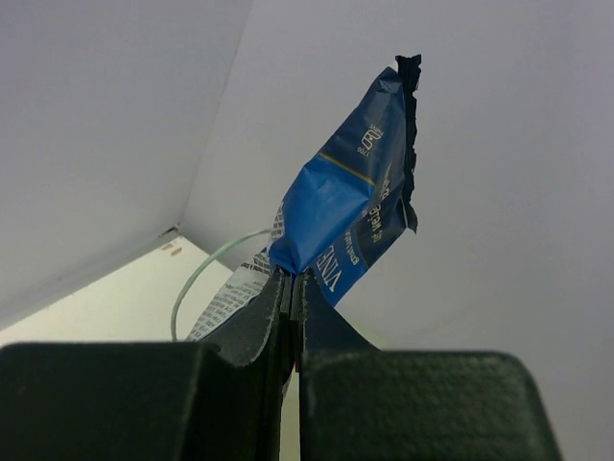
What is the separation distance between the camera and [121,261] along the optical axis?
0.623m

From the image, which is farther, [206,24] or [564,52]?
[206,24]

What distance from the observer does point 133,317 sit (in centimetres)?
54.5

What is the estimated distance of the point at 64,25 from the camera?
0.347m

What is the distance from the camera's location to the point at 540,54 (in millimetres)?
477

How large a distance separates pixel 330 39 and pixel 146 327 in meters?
0.507

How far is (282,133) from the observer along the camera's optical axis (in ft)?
2.105

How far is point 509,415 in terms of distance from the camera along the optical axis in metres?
0.033

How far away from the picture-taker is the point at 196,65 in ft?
1.792

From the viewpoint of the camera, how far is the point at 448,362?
0.118 feet

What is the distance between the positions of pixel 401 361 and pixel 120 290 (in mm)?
621

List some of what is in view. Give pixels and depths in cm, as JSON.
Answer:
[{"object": "thin loop handle", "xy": [197, 282], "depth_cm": 65.7}]

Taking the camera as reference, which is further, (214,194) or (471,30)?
(214,194)

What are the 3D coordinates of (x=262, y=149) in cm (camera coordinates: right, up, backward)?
(-9.0, 14.9, -66.5)

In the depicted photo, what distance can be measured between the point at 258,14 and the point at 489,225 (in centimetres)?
48.9

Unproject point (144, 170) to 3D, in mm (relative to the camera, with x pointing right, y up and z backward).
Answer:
(-260, 97, -573)

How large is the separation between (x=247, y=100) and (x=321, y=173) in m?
0.546

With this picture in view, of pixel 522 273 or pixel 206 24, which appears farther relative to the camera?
pixel 522 273
